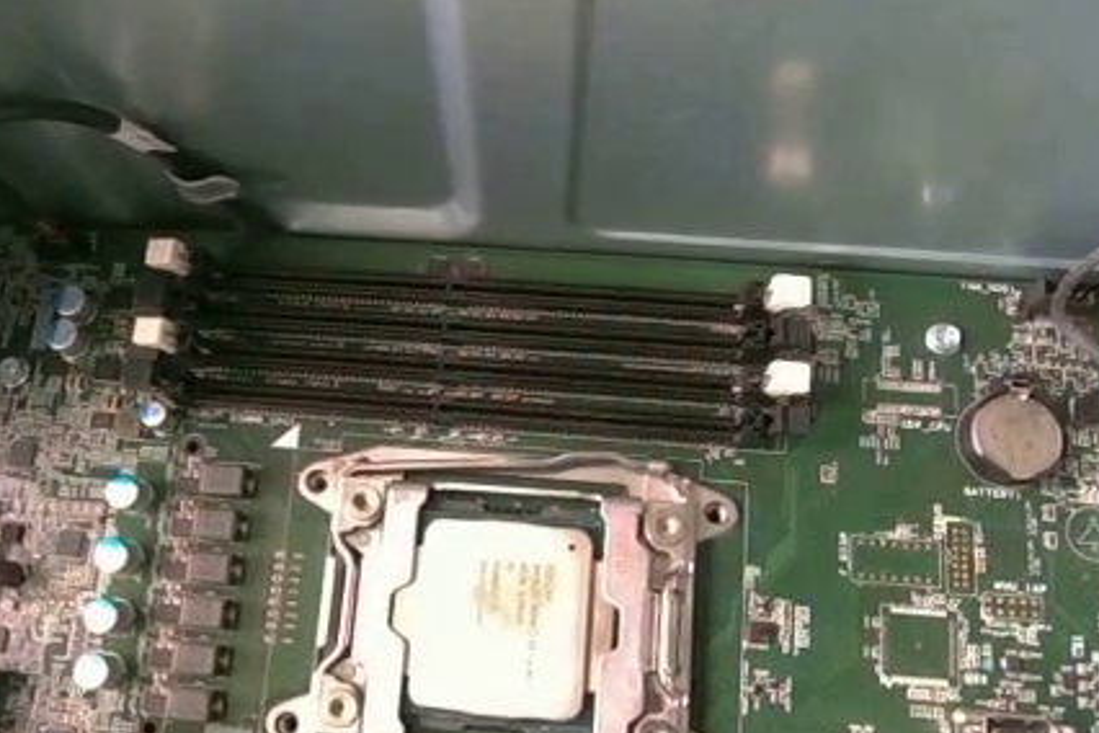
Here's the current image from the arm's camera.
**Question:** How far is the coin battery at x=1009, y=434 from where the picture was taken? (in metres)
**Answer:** Around 0.231 metres.

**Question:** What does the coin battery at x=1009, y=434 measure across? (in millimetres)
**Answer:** It measures about 24 millimetres.

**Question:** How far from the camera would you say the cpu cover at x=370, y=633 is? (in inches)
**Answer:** 9.0 inches, roughly.

